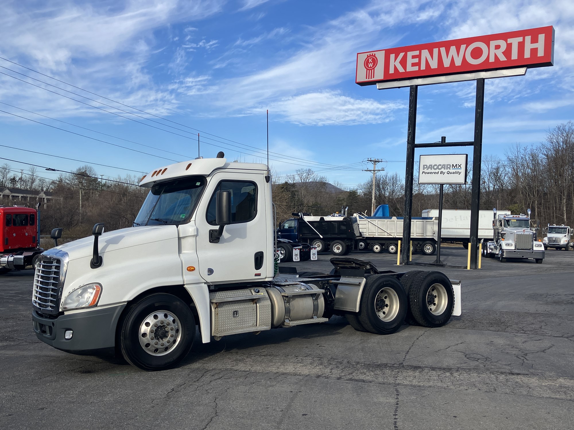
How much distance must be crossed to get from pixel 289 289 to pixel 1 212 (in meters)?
16.3

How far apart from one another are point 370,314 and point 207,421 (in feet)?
13.1

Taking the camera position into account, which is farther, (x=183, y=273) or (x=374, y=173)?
(x=374, y=173)

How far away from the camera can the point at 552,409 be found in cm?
473

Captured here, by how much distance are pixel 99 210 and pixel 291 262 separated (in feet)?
145

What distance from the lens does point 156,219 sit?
6.69 meters

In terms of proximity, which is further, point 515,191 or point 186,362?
point 515,191

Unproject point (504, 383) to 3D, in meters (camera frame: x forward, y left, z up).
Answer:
(5.55, -2.48, -1.93)

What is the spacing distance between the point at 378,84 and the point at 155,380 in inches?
888

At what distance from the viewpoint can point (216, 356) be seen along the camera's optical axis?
22.4 feet

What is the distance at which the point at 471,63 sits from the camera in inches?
897

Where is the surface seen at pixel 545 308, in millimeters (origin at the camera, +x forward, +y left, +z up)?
(11211, -5955, -2157)

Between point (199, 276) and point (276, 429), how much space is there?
2.56 meters

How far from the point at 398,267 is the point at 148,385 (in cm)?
1876

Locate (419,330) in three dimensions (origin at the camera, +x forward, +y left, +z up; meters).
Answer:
(8.52, -2.31, -2.03)

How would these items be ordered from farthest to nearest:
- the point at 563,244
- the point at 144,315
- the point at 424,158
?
1. the point at 563,244
2. the point at 424,158
3. the point at 144,315

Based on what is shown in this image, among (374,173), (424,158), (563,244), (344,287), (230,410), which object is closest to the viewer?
(230,410)

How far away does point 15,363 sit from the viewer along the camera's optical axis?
643 centimetres

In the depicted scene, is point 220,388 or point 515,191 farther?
point 515,191

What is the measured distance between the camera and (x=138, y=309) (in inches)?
227

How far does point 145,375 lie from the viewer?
580cm

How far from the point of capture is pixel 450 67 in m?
23.3

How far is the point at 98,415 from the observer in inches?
179
